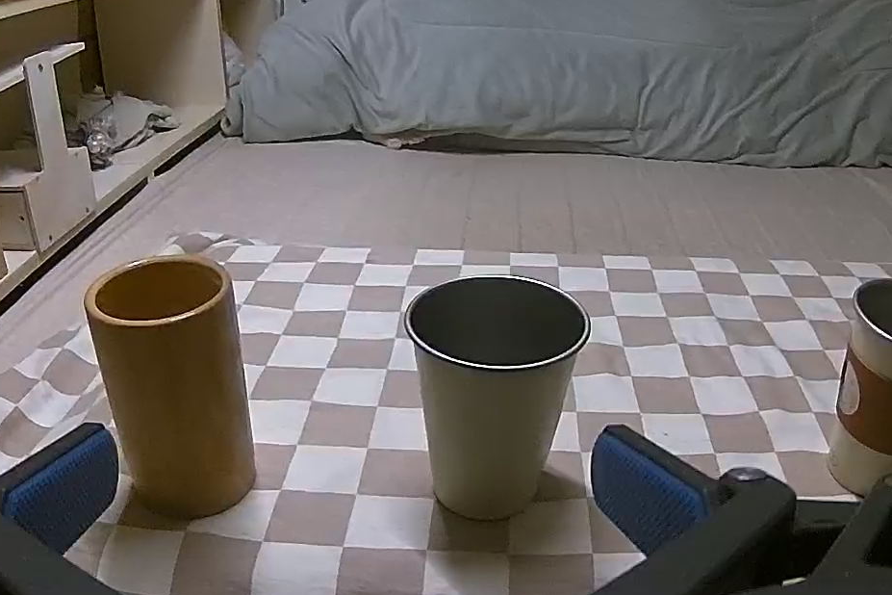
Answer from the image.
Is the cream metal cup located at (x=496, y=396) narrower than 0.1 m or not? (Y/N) Y
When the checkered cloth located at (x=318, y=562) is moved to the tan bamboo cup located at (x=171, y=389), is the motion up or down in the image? up
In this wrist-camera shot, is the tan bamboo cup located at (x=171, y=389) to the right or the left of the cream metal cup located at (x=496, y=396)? left
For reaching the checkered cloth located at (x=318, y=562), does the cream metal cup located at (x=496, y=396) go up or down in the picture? down
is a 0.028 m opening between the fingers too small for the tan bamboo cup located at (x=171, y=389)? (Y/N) Y
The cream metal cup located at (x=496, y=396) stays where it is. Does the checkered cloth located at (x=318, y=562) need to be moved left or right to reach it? right
